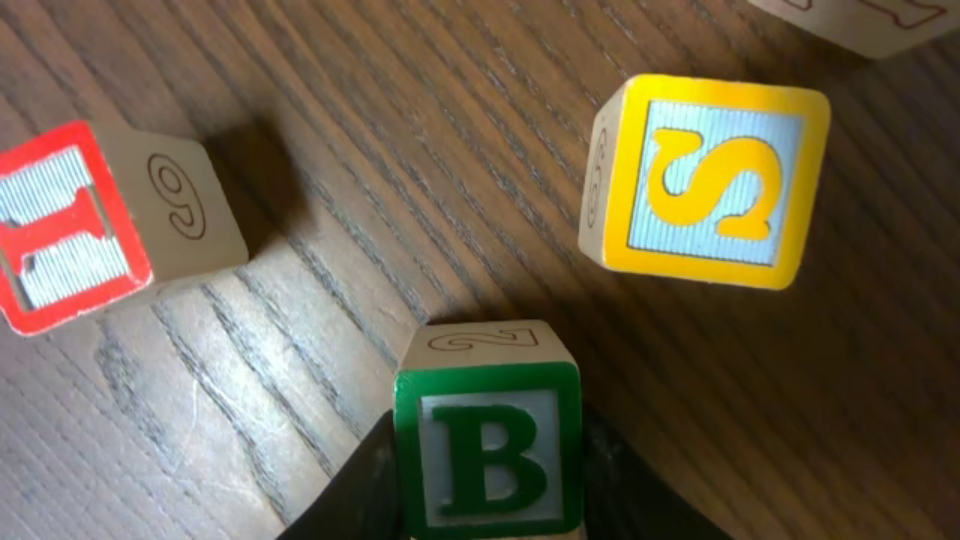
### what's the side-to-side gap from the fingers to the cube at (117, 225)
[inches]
Around 2.4 inches left.

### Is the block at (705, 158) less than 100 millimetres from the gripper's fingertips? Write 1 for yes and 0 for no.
1

